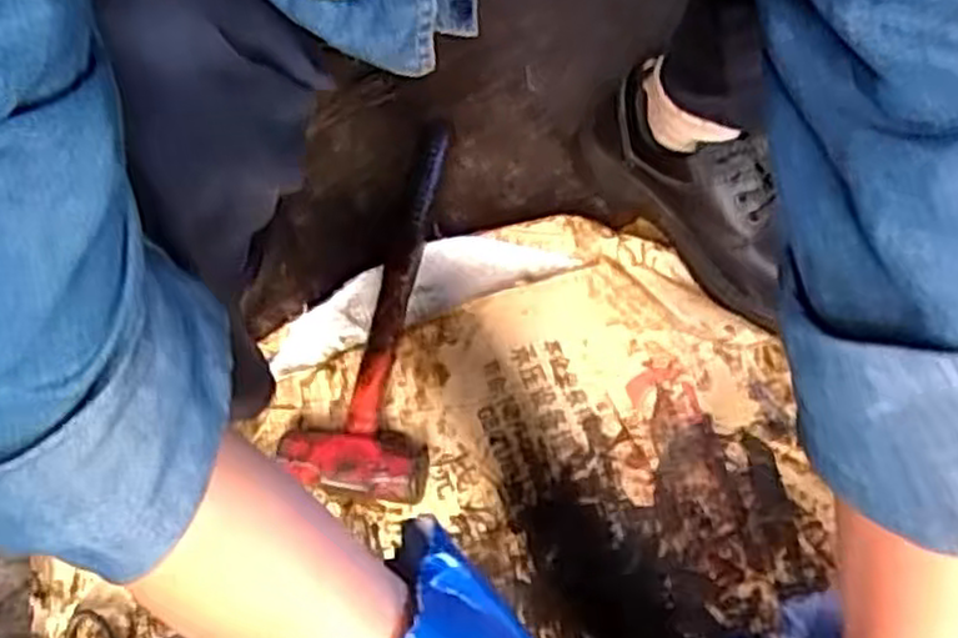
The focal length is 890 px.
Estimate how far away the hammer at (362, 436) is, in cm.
72.6
